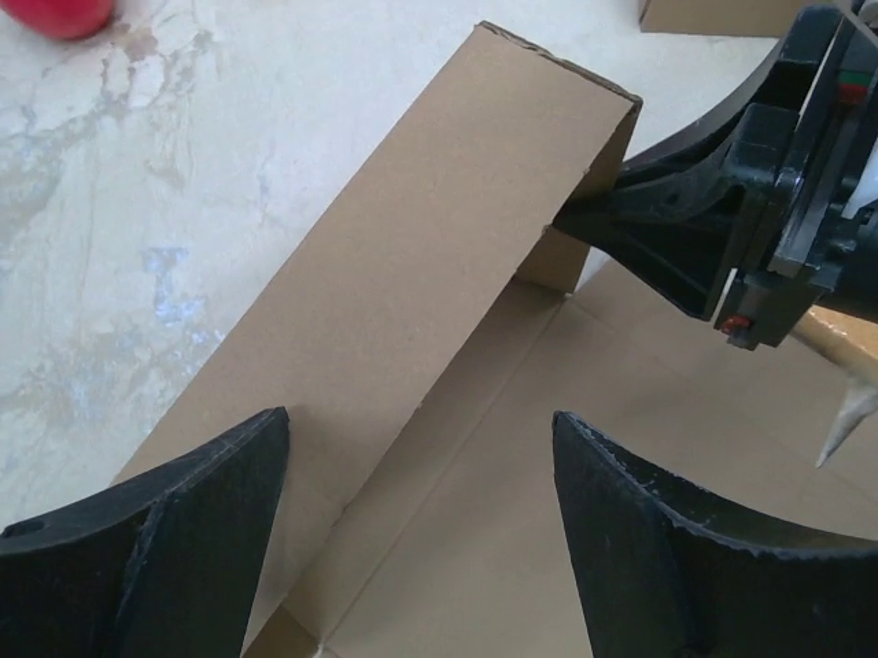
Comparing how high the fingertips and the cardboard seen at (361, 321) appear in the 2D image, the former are lower.
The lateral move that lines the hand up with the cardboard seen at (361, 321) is 1.7 centimeters left.
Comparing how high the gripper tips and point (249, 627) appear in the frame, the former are higher.
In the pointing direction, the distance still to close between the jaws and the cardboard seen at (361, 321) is 2.6 centimeters.
